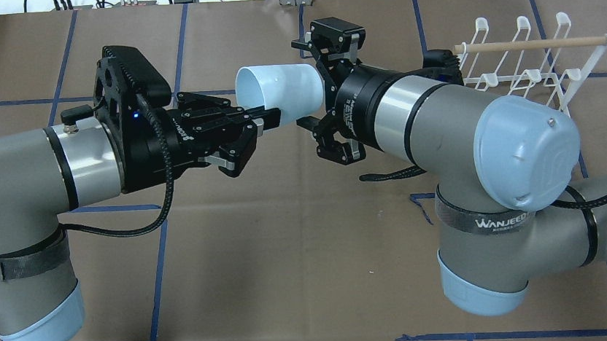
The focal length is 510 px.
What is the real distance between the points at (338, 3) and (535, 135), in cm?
82.4
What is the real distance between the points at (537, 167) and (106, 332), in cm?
68.9
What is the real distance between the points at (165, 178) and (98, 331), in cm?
43.8
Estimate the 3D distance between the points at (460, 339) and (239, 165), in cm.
48.1
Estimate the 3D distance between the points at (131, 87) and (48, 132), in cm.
8.6
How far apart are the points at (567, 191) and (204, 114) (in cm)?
34.3
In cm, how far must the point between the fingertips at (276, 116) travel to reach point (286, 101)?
2.0
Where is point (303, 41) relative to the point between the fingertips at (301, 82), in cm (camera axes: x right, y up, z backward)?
0.1, 3.5, 4.0
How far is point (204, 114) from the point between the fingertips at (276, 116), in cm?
8.5
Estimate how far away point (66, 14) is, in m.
1.103
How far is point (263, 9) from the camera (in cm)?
107.5
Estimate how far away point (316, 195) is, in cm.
88.8
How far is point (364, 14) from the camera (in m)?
1.047
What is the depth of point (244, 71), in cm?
58.4
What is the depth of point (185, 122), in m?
0.508
